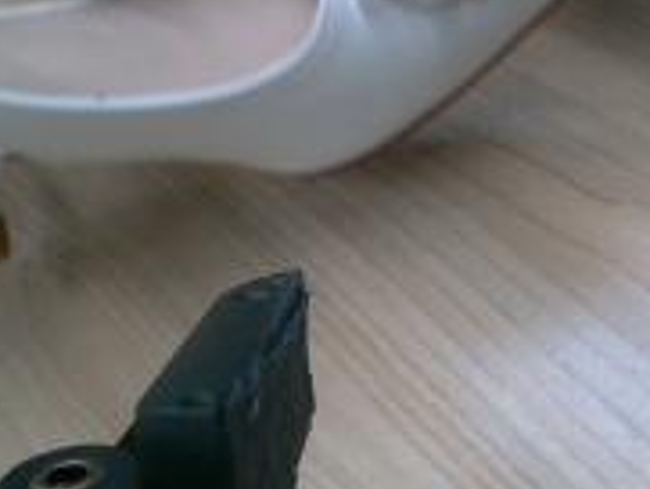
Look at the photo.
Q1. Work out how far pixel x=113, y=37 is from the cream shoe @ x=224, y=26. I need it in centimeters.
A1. 2.8 cm

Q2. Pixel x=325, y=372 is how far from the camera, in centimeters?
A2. 21.1 cm

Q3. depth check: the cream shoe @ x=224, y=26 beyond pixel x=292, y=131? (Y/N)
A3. Y

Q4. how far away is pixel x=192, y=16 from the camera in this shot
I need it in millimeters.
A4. 215 mm

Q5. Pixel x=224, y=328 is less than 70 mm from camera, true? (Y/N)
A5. N

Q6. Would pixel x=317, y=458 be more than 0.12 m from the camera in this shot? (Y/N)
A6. Y

